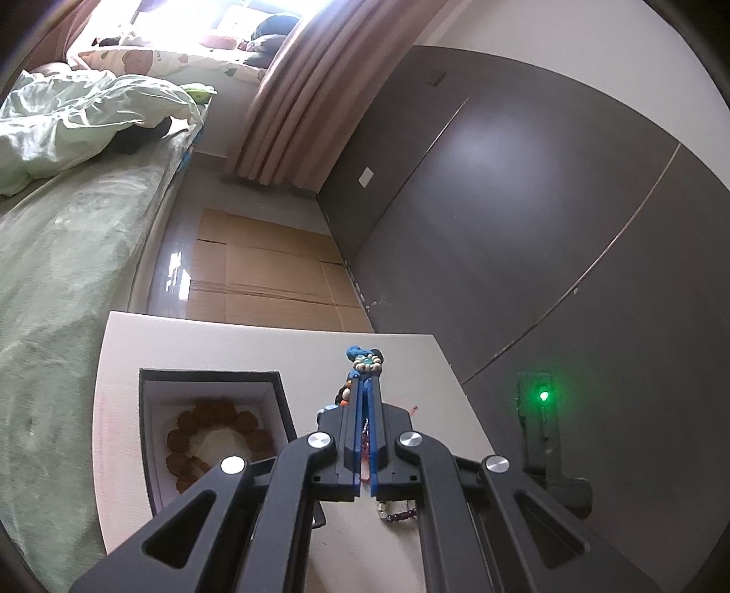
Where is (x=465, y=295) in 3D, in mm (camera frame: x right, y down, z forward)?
(297, -49, 793)

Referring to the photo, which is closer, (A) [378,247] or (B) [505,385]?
(B) [505,385]

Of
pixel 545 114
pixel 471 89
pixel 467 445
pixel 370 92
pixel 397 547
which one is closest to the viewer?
pixel 397 547

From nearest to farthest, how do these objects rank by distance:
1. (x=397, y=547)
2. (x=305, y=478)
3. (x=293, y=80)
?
(x=305, y=478) < (x=397, y=547) < (x=293, y=80)

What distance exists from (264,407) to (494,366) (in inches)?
26.01

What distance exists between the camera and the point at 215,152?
3.998 ft

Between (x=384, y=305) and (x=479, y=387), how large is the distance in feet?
1.610

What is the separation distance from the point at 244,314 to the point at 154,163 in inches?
21.39

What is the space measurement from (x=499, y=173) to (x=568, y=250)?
324 millimetres

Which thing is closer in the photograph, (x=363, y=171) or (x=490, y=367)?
(x=490, y=367)

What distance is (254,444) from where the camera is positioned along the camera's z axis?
0.188 m

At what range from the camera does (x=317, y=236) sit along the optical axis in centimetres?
137.9

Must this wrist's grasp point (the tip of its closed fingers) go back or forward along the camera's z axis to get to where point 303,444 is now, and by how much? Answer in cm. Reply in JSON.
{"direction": "back", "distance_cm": 5.5}

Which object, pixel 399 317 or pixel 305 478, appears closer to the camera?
pixel 305 478

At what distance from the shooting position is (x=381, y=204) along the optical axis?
1142mm

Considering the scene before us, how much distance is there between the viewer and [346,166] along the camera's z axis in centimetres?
140.4

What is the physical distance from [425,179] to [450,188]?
134 mm

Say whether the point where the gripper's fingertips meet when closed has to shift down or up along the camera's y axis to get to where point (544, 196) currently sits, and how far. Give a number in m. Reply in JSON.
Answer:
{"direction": "up", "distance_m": 0.345}

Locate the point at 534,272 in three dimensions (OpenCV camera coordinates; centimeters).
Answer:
(43.5, -10.4, 62.0)

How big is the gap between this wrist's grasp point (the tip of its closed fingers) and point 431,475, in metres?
0.070

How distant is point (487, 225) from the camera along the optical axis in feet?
2.420

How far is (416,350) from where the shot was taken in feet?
1.302

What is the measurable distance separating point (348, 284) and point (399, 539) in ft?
3.600

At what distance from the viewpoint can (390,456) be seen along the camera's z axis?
7.7 centimetres

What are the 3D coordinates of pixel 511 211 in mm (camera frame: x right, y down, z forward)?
(411, -284, 674)

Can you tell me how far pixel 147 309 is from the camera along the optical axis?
0.635 m

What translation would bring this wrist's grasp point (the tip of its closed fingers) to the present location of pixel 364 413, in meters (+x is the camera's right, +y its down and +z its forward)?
(0.000, 0.005, -0.026)
